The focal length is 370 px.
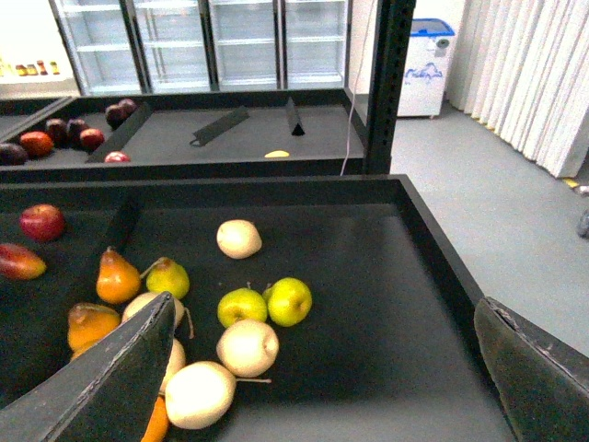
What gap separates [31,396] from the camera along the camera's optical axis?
6.3 cm

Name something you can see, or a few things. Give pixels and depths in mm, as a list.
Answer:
- mango (18, 261): 654 mm
- red apple (41, 222): 746 mm
- black tray (433, 276): 693 mm

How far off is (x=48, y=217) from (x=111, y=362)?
32.80 inches

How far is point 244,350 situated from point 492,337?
452 mm

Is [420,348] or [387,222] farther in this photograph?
[387,222]

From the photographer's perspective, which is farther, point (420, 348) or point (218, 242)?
point (218, 242)

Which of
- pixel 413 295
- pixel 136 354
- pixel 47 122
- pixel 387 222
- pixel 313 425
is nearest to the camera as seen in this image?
pixel 136 354

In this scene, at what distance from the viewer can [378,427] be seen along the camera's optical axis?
1.520 ft

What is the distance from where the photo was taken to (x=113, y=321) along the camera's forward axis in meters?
0.551

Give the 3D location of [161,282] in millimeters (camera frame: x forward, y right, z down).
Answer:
(625, -228, 97)

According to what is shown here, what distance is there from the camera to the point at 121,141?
4.320 ft

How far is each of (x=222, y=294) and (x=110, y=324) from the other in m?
0.190

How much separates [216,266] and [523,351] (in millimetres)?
686

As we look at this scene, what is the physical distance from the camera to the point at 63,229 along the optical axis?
2.560 feet

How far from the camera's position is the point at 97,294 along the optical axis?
66.7cm

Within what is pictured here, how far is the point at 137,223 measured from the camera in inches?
34.04

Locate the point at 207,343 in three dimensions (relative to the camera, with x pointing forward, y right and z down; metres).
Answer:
(0.577, -0.138, 0.186)

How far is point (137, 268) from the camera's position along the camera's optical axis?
739mm
